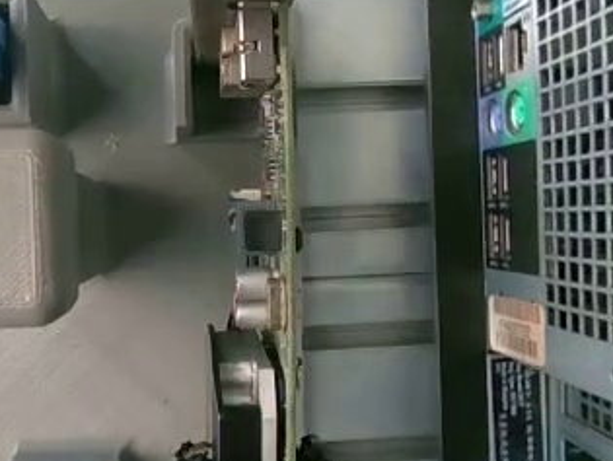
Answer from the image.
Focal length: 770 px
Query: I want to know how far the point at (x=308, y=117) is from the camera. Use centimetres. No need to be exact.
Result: 26
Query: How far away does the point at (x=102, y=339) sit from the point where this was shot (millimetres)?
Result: 243
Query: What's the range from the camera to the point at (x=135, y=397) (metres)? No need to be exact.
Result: 0.24
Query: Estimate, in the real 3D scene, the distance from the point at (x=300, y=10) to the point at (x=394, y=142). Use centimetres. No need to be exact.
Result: 5
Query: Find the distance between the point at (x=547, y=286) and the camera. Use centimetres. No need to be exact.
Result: 21
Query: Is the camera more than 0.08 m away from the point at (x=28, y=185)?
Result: yes
